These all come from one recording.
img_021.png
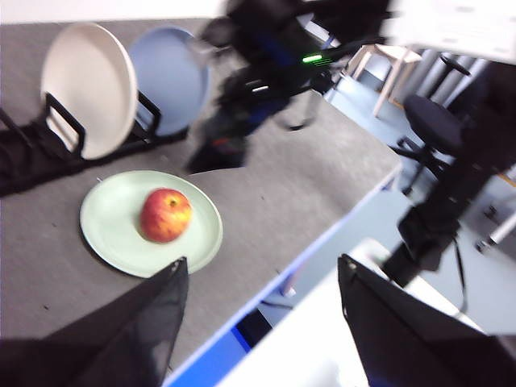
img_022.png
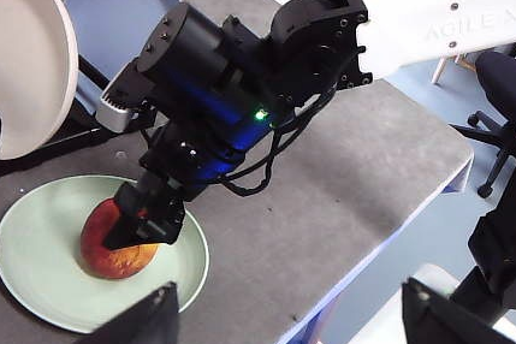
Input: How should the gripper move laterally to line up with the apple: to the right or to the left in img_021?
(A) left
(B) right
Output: A
